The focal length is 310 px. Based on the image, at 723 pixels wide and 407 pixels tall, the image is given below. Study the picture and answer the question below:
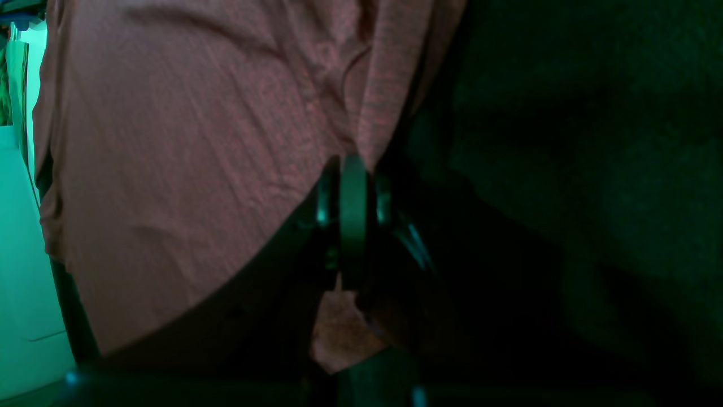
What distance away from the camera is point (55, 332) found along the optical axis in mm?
590

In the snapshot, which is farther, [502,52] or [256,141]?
[256,141]

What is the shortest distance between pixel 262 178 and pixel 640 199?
0.477 feet

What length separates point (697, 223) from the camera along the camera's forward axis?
0.214 feet

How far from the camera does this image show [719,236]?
63 mm

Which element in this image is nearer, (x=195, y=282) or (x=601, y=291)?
(x=601, y=291)

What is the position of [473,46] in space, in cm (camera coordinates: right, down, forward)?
(3.2, -4.5, 8.8)

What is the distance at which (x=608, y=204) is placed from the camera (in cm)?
7.5

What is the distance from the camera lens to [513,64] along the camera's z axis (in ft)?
0.271

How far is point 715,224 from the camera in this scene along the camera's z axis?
63mm

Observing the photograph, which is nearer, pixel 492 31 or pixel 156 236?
pixel 492 31

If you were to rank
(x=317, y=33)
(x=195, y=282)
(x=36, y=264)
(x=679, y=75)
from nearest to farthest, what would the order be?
(x=679, y=75), (x=317, y=33), (x=195, y=282), (x=36, y=264)

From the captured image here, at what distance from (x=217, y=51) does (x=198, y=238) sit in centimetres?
12.0

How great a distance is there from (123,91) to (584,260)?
33.3 cm

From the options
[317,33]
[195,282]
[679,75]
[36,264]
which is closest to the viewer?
[679,75]

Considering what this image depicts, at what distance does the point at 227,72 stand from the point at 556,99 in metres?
0.156

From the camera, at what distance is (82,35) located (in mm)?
308

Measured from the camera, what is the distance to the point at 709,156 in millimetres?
63

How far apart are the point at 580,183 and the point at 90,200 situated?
482 millimetres

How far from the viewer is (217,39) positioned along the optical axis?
0.166 m

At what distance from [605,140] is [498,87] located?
0.097 feet

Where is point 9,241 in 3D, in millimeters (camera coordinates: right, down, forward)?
(-723, 77, 620)

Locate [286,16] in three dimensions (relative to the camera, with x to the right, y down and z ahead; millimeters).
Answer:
(-31, -77, 127)
